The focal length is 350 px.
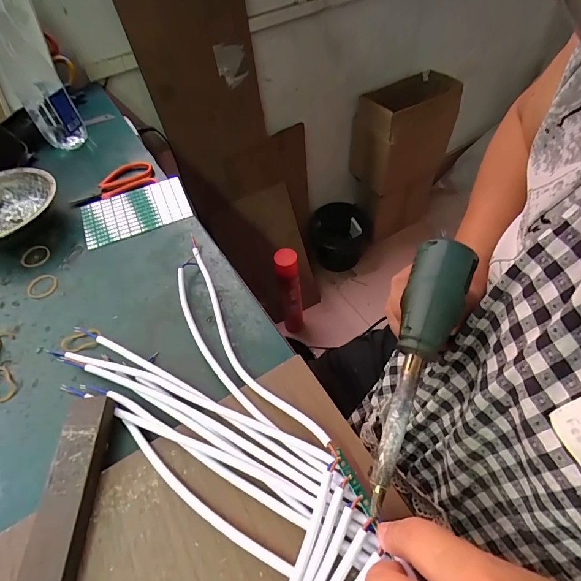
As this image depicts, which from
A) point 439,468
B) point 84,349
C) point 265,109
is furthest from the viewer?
point 265,109

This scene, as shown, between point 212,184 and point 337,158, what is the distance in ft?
1.24

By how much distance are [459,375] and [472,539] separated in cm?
12.8

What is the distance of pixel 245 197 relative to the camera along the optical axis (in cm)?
92.0

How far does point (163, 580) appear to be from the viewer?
224 millimetres

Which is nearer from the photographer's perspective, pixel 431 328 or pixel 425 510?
pixel 431 328

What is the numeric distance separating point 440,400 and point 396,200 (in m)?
0.93

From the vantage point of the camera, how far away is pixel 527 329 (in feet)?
0.68

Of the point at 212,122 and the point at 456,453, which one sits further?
the point at 212,122

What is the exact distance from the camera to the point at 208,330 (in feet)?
1.12

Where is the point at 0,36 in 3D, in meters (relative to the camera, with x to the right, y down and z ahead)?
(-0.359, -0.314, 0.435)

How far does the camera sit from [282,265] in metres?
0.89

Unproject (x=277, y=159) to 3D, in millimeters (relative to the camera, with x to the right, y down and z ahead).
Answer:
(-32, -322, 867)

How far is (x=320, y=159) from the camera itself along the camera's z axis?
38.34 inches

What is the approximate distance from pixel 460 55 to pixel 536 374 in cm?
115.1

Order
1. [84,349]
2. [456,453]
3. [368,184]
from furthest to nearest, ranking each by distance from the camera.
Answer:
[368,184], [84,349], [456,453]

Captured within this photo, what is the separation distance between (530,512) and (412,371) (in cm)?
11.3

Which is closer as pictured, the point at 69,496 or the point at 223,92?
the point at 69,496

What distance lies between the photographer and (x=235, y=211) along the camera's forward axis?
0.94 metres

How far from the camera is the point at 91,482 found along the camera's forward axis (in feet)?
0.82

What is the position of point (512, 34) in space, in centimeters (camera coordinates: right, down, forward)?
(67.4, -77.8, 106.8)

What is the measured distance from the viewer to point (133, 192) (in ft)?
1.48

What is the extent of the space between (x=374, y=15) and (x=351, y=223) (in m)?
0.56
